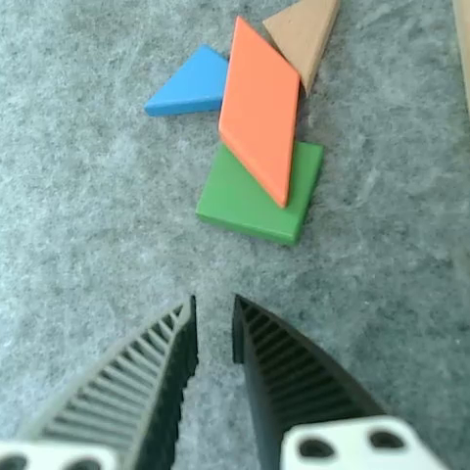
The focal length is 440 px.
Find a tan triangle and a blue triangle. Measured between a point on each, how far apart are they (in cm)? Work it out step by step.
Tan triangle: at (305, 30), depth ≈ 15.1 cm
Blue triangle: at (189, 86), depth ≈ 15.0 cm
Gap in the image plane ≈ 4.4 cm
Depth gap = 15.1 - 15.0 = 0.1 cm
Total distance = √(gap in the image plane² + depth gap²) = √(4.4² + 0.1²) = 4.4 cm
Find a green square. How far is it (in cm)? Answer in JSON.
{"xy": [247, 207], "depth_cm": 13.6}
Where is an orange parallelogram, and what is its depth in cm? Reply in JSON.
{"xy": [260, 108], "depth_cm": 14.1}
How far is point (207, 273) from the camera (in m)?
0.139
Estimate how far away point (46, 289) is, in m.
0.146
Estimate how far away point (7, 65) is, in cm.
16.3
